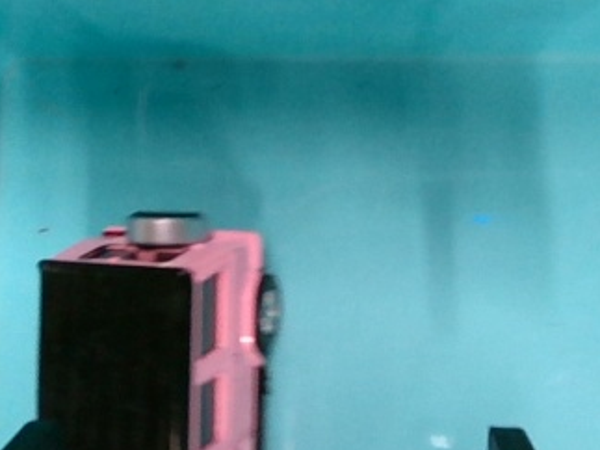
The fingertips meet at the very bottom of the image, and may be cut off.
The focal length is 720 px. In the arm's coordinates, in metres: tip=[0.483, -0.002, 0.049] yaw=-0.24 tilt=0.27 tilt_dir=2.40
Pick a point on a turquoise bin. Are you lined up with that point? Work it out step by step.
Turquoise bin: at (561, 131)
Spot straight below the gripper: (327, 388)
Error right in the picture ≈ 0.066 m
Error up in the picture ≈ 0.073 m
Picture right, in the arm's axes = (cos(yaw), sin(yaw)) = (cos(-0.24), sin(-0.24)) = (0.971, -0.238)
Picture up, in the arm's axes = (-sin(yaw), cos(yaw)) = (0.238, 0.971)
Move = error right × picture right + error up × picture up = 0.066 × (0.971, -0.238) + 0.073 × (0.238, 0.971) = (0.081, 0.055) m
Goal = tip + move = (0.483, -0.002) + (0.081, 0.055) = (0.564, 0.053) m
Distance to move = √(0.081² + 0.055²) = 0.098 m
Lined up (within 0.02 m)? 0.098 ≥ 0.02, so no
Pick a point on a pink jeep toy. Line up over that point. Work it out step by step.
Pink jeep toy: at (158, 307)
Spot straight below the gripper: (327, 388)
Error right in the picture ≈ -0.030 m
Error up in the picture ≈ 0.031 m
Picture right, in the arm's axes = (cos(yaw), sin(yaw)) = (cos(-0.24), sin(-0.24)) = (0.971, -0.238)
Picture up, in the arm's axes = (-sin(yaw), cos(yaw)) = (0.238, 0.971)
Move = error right × picture right + error up × picture up = -0.030 × (0.971, -0.238) + 0.031 × (0.238, 0.971) = (-0.022, 0.037) m
Goal = tip + move = (0.483, -0.002) + (-0.022, 0.037) = (0.461, 0.035) m
Distance to move = √((-0.022)² + 0.037²) = 0.043 m
Lined up before the move (within 0.02 m)? 0.043 ≥ 0.02, so no
